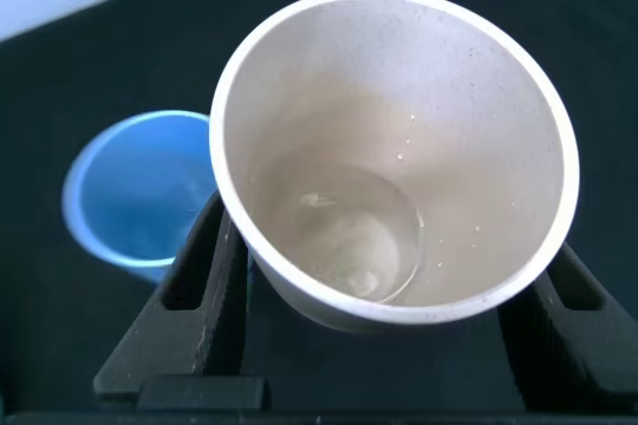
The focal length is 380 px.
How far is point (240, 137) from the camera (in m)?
0.086
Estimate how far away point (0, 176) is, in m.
0.267
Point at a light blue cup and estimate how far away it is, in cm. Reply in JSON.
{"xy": [141, 182], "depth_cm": 19.3}
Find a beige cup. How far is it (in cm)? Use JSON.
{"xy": [396, 155], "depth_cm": 13.2}
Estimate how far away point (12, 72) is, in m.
0.300
